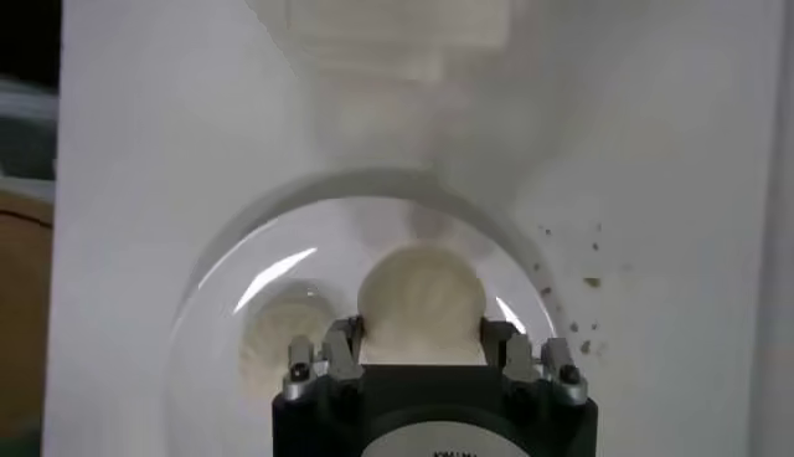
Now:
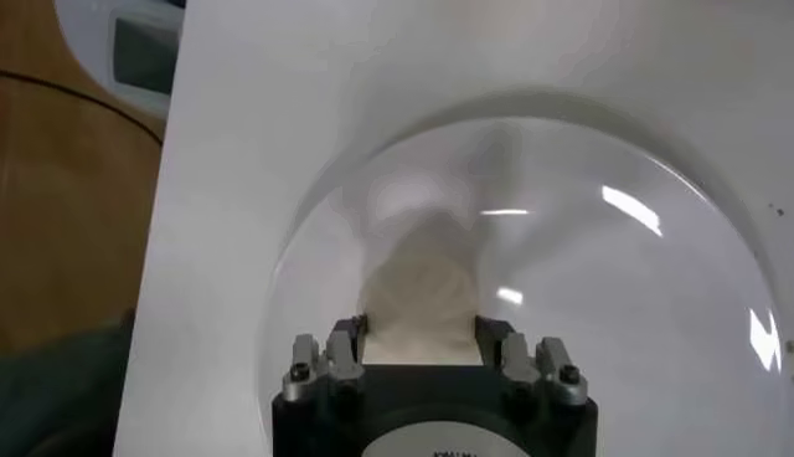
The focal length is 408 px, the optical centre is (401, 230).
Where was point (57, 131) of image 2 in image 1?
out of view
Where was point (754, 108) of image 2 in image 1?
[515, 161]
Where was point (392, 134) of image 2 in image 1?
[252, 219]
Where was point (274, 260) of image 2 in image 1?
[170, 338]
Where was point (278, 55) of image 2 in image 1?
[146, 168]
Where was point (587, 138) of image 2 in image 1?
[394, 204]
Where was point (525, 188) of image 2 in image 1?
[359, 246]
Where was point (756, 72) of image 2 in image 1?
[510, 136]
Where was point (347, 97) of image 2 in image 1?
[211, 194]
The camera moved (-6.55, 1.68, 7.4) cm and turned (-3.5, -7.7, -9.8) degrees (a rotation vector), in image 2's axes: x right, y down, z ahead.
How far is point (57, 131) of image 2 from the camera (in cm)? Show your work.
Same point in image 1: out of view, so can't triangulate
Depth: about 107.9 cm
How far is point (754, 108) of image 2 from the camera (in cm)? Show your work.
Same point in image 1: (515, 161)
Lens distortion: small
With the camera's turn undone = (515, 161) rotated by (3.5, 7.7, 9.8) degrees = (591, 158)
Disparity in x = 591 - 754 = -163 px
Pixels from centre = 591 - 401 = 190 px
Depth = (focal length * move right - pixels from centre * move ahead) / disparity = (408 * (-6.55) - 190 * 7.4) / (-163) = (-2672.4 - 1406) / (-163) = -4078.4 / (-163) = 25.0 cm
